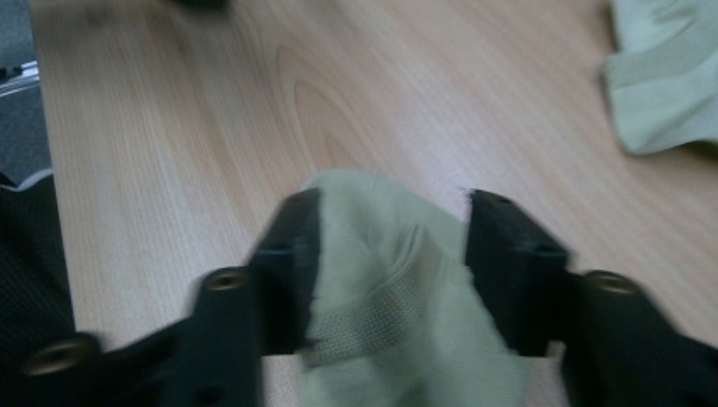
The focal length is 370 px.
Comparing how far the spot at (578, 170) and the pale green sock at pixel (385, 297) are from the camera, the nearer is the pale green sock at pixel (385, 297).
Measured from the camera, the closer of the spot at (134, 44) and the spot at (461, 363) is the spot at (461, 363).
By my estimate, the spot at (373, 385) is 5.0 inches from the camera.
Seen from the camera, the spot at (220, 248) lies at a depth of 6.0 inches.
The spot at (134, 92) is more remote from the camera than the spot at (706, 233) by 1.4 inches.
The real-world distance between the spot at (578, 170) and the pale green sock at pixel (385, 297) is approximately 4.2 inches.
Going straight from the spot at (706, 233) to the spot at (134, 92) covers 10.6 inches.
A straight line from the spot at (220, 248) to the spot at (461, 363) would be 4.1 inches long.
